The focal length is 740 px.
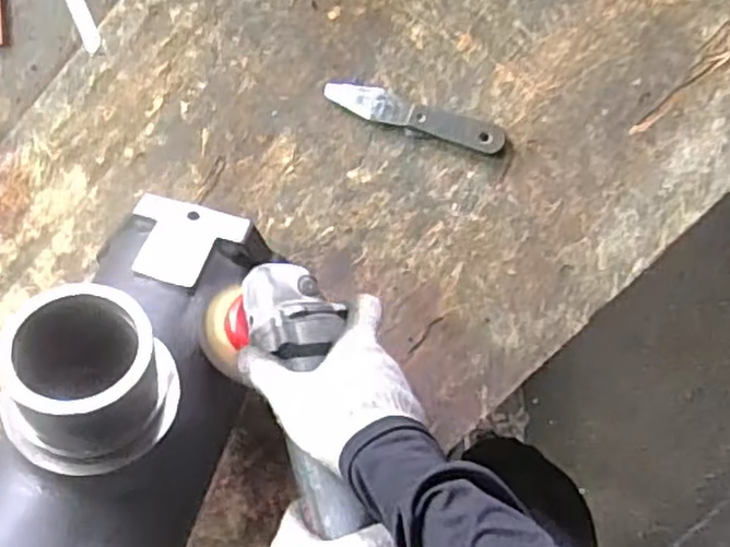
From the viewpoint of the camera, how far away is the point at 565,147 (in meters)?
0.759

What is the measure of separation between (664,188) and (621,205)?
0.042m

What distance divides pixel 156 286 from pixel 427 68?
359 mm

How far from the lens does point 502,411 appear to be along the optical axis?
1201 millimetres

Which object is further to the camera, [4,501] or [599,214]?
[599,214]

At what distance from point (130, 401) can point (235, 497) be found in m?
0.336

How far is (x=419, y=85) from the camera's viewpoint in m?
0.761

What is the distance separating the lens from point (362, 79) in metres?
0.762

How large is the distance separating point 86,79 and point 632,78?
1.809 ft

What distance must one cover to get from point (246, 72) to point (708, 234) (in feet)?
2.761

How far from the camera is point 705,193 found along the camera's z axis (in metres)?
0.750

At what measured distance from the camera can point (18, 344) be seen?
454 mm

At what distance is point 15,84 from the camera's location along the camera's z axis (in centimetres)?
77.2

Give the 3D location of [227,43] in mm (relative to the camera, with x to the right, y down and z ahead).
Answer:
(-145, -239, 762)

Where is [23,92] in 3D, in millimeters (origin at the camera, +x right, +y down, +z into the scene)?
(-375, -199, 773)

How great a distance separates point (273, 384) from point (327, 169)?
342 millimetres

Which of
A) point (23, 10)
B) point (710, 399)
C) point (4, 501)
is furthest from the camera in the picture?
point (710, 399)

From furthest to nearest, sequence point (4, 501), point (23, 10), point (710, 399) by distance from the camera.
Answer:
point (710, 399), point (23, 10), point (4, 501)

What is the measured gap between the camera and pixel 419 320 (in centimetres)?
76.5

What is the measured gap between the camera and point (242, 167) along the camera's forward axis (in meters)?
0.767

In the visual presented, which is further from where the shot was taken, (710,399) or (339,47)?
(710,399)

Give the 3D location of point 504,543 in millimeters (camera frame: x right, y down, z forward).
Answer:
(66, 132, 368)

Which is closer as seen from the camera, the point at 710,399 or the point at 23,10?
the point at 23,10
